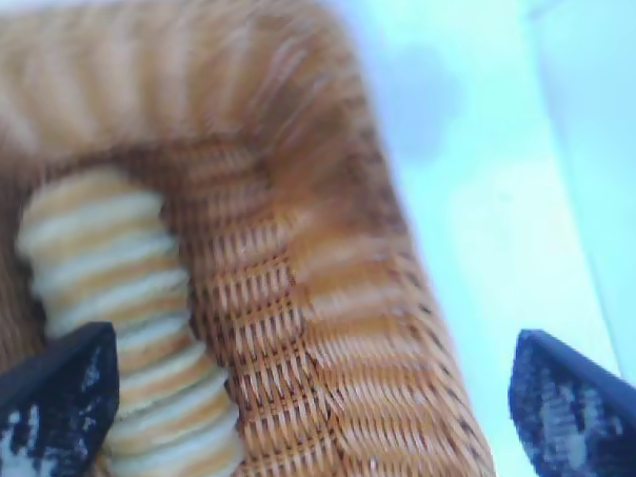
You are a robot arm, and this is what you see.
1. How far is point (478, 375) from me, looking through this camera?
13.2 inches, roughly.
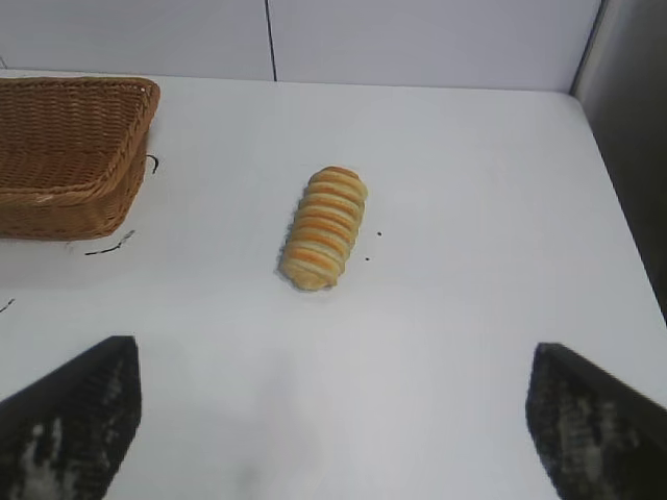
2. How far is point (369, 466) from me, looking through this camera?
13.8 inches, roughly.
